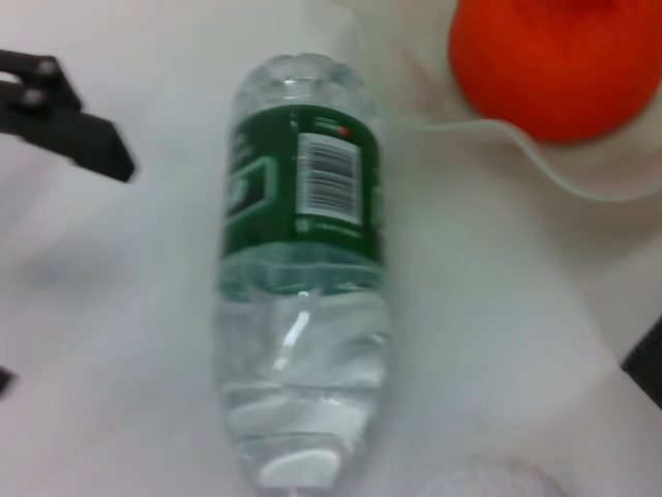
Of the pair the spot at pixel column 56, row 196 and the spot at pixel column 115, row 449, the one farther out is the spot at pixel column 56, row 196.
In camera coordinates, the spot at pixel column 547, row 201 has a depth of 10.2 inches.
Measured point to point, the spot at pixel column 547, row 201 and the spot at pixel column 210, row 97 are 6.6 inches apart.
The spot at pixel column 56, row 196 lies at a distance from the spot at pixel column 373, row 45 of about 6.5 inches.
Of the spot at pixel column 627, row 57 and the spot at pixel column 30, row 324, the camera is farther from the spot at pixel column 30, row 324.
